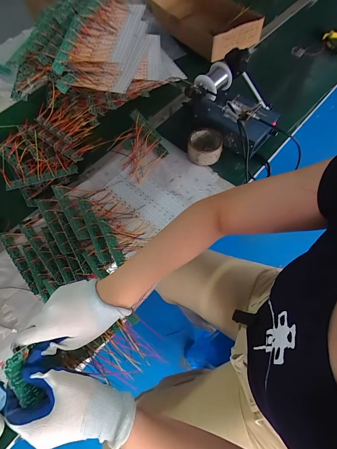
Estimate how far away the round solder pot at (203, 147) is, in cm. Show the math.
Edges: (204, 128), (204, 166)
Physical size: about 9.7 cm
Size in pixels = 166 - 128 = 38 px
Focal length: about 250 px
Depth = focal length * physical size / size in pixels = 250 * 9.7 / 38 = 63.8 cm
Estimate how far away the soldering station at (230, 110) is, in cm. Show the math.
Edges: (211, 65), (254, 155)
Physical size: about 24.4 cm
Size in pixels = sqrt((254 - 211)^2 + (155 - 65)^2) = 100 px
Depth = focal length * physical size / size in pixels = 250 * 24.4 / 100 = 61.0 cm
